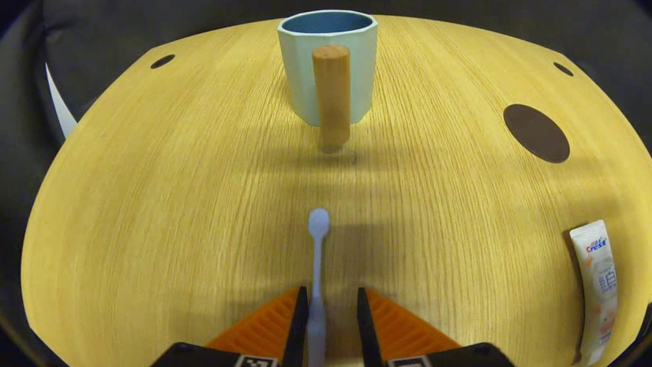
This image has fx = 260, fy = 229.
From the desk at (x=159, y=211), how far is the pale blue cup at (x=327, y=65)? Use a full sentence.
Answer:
The estimated distance from the pale blue cup at (x=327, y=65) to the desk at (x=159, y=211) is 7.3 in.
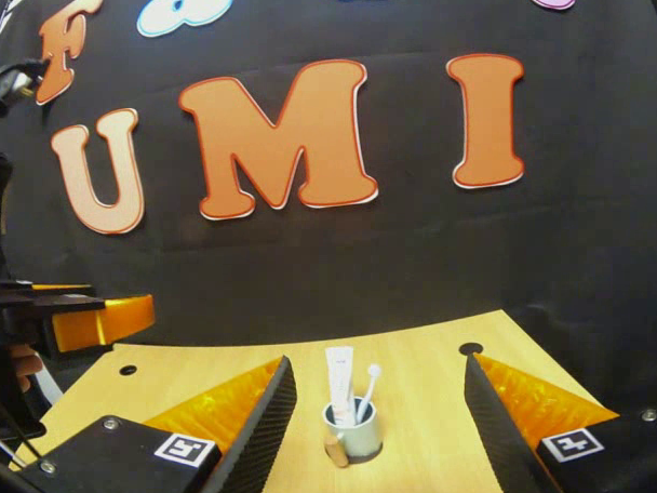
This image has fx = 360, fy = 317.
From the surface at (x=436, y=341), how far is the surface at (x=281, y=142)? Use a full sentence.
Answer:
The estimated distance from the surface at (x=281, y=142) to the surface at (x=436, y=341) is 21.7 in.
